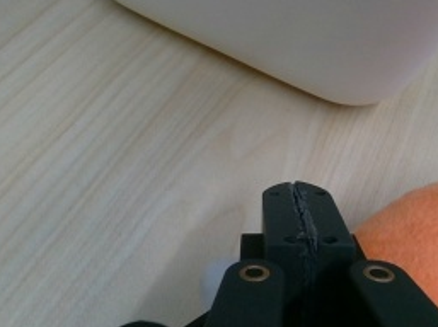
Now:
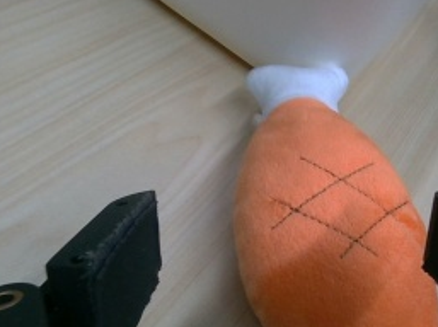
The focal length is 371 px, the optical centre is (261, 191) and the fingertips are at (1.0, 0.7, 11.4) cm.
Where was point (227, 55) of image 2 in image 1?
[245, 70]
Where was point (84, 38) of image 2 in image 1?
[66, 97]
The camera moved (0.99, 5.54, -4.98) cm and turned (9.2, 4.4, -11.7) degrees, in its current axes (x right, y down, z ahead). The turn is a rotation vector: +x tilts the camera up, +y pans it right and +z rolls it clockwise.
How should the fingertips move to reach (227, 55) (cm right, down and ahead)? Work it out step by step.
In image 1: (245, 70)
Lens distortion: small
Without the rotation = (245, 70) rotated by (-9.2, -4.4, 11.7) degrees = (236, 129)
Disparity in y = 129 - 55 = 74 px
Pixels from centre = 129 - 191 = -62 px
Depth = (focal length × move down - pixels from centre × move ahead) / disparity = (371 × 5.54 - (-62) × (-4.98)) / 74 = (2055.34 - 308.76) / 74 = 1746.58 / 74 = 23.6 cm
Right of the camera = (x - centre x) × depth / focal length = (227 - 261) × 23.6 / 371 = -2.2 cm
Down from the camera = (y - centre y) × depth / focal length = (55 - 191) × 23.6 / 371 = -8.7 cm
Offset = (right, down, depth) - fingertips = (-2.2, -8.7, 23.6) - (1.0, 0.7, 11.4) = (-3.2, -9.4, 12.2) cm
Between the fingers? no
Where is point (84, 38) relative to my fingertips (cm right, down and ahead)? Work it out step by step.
In image 1: (66, 97)
Lens distortion: small
Without the rotation = (66, 97) rotated by (-9.2, -4.4, 11.7) degrees = (54, 115)
Disparity in y = 115 - 38 = 77 px
Pixels from centre = 115 - 191 = -76 px
Depth = (focal length × move down - pixels from centre × move ahead) / disparity = (371 × 5.54 - (-76) × (-4.98)) / 77 = (2055.34 - 378.48) / 77 = 1676.86 / 77 = 21.8 cm
Right of the camera = (x - centre x) × depth / focal length = (84 - 261) × 21.8 / 371 = -10.4 cm
Down from the camera = (y - centre y) × depth / focal length = (38 - 191) × 21.8 / 371 = -9.0 cm
Offset = (right, down, depth) - fingertips = (-10.4, -9.0, 21.8) - (1.0, 0.7, 11.4) = (-11.4, -9.7, 10.4) cm
Between the fingers? no
